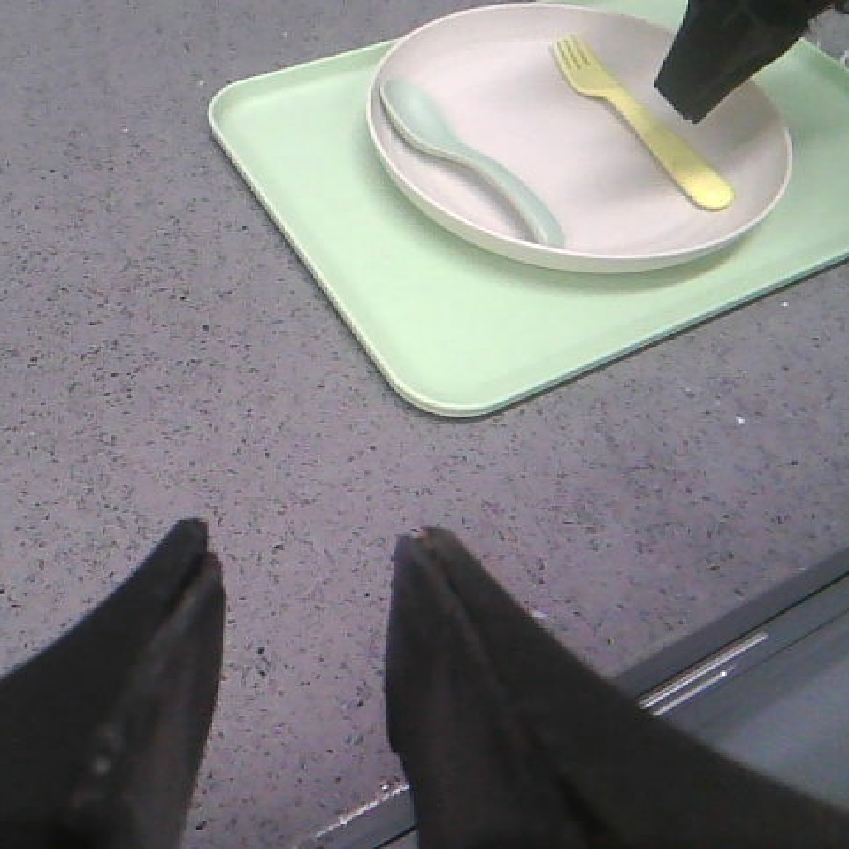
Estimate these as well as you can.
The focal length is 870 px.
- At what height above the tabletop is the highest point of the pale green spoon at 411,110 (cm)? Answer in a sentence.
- It reaches 2.5 centimeters.
